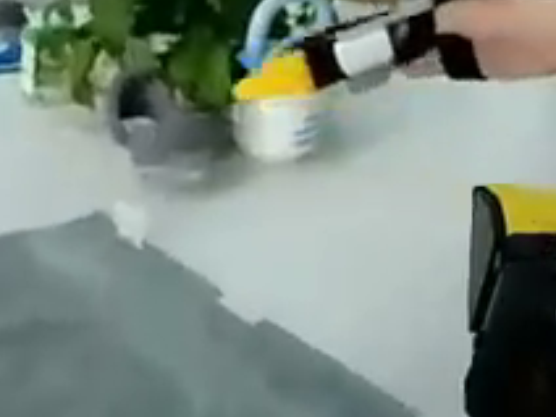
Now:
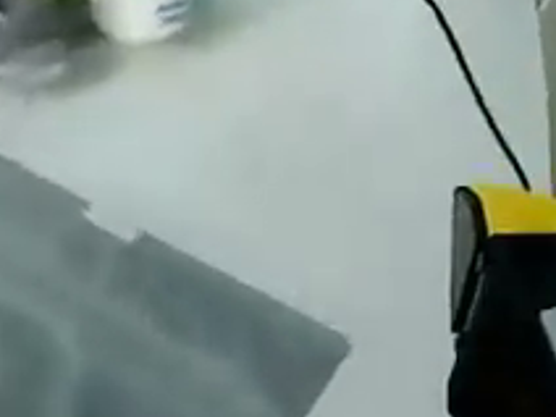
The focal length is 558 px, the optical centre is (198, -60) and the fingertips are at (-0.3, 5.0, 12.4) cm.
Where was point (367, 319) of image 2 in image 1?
[433, 401]
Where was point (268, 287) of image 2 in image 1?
[360, 368]
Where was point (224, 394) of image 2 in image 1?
out of view
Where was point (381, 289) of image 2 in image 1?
[449, 379]
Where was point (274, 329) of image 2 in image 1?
[359, 399]
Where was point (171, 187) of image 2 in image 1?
[292, 283]
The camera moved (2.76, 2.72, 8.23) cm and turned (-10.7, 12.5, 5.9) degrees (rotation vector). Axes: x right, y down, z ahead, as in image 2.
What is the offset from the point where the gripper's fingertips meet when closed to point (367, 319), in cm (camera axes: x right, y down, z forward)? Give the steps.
Match in image 1: (433, 401)
Lens distortion: too large to triangulate
Estimated depth ≈ 23.9 cm
Right of the camera ≈ 9.1 cm
Down from the camera ≈ 20.5 cm
From the fingertips = (right, down, depth) − fingertips = (9.1, 20.5, 23.9) − (-0.3, 5.0, 12.4) = (9.4, 15.5, 11.5) cm
If I closed now, would that point be between the fingertips? no
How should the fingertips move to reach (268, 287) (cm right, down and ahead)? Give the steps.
Match in image 1: (360, 368)
Lens distortion: too large to triangulate
Estimated depth ≈ 26.7 cm
Right of the camera ≈ 4.0 cm
Down from the camera ≈ 19.4 cm
From the fingertips = (right, down, depth) − fingertips = (4.0, 19.4, 26.7) − (-0.3, 5.0, 12.4) = (4.3, 14.4, 14.3) cm
If I closed now, would that point be between the fingertips? no
